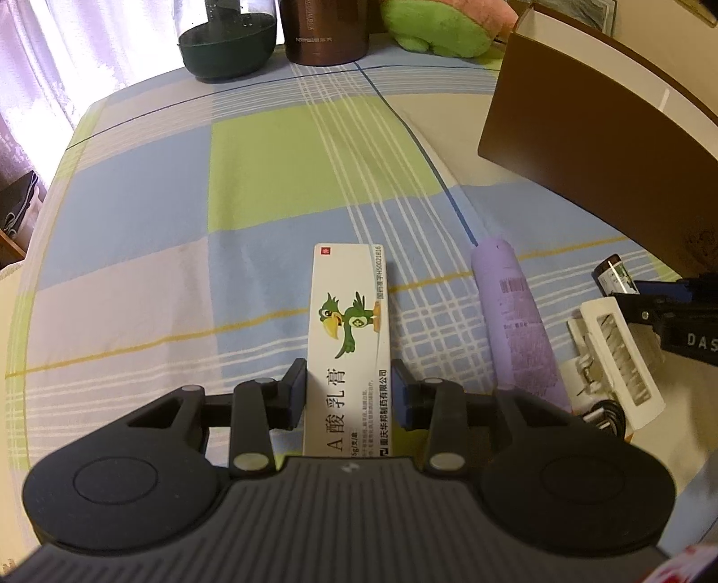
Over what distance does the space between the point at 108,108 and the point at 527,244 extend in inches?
20.23

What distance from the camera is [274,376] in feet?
0.552

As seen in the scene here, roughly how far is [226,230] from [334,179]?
8.7 centimetres

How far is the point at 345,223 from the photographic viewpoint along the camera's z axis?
8.68 inches

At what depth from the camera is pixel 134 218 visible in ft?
0.730

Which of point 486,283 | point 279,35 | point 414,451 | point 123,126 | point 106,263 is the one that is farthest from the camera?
point 279,35

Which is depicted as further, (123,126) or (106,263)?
(123,126)

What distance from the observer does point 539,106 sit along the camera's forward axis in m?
0.188

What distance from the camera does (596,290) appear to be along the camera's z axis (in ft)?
0.645

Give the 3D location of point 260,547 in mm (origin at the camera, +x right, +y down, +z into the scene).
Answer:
(-14, 40, 38)

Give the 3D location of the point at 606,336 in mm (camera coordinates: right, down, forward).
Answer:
(149, 30, 153)

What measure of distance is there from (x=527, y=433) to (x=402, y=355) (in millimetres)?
114

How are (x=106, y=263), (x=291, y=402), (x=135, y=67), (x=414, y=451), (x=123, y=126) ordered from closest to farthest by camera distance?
(x=291, y=402) < (x=414, y=451) < (x=106, y=263) < (x=123, y=126) < (x=135, y=67)

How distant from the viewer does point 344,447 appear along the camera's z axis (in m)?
0.126

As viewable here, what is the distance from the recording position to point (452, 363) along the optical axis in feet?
0.575

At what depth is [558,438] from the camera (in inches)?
2.36

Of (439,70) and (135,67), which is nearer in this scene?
(439,70)

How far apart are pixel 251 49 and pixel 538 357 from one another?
40.1cm

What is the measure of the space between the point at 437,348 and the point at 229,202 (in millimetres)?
173

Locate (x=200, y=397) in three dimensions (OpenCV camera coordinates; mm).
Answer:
(-45, 33, 88)

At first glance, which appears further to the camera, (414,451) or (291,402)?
(414,451)

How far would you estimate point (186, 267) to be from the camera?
0.201 metres

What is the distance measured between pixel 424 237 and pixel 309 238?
75 millimetres
